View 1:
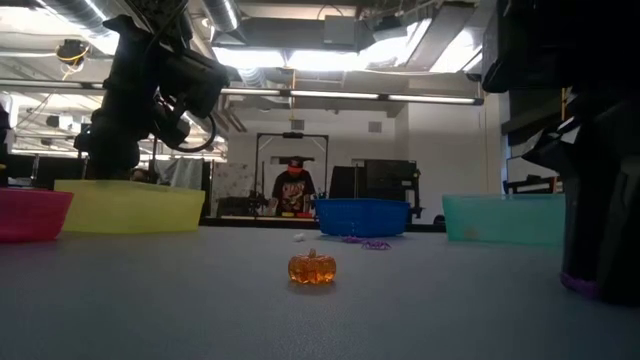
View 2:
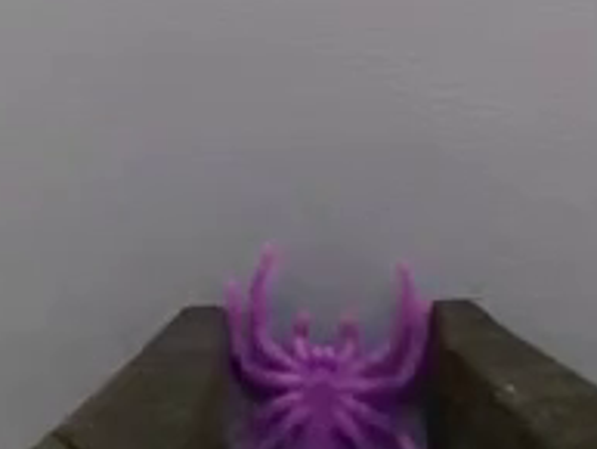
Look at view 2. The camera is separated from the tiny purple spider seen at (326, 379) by 10.1cm.
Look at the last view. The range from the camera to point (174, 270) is 10.3cm.
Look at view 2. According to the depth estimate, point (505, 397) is 8.4cm from the camera.
